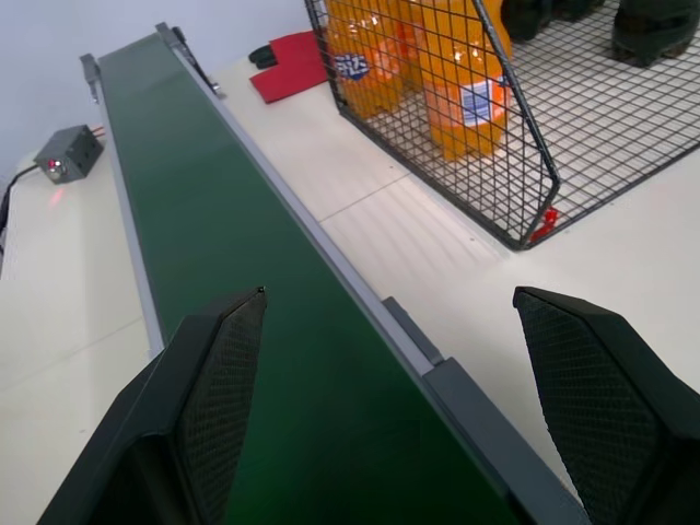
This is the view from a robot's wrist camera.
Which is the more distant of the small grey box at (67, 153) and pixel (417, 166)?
I'd go with the small grey box at (67, 153).
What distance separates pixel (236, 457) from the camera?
7.9 cm or so.
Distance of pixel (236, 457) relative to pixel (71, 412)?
They're about 26.5 cm apart.
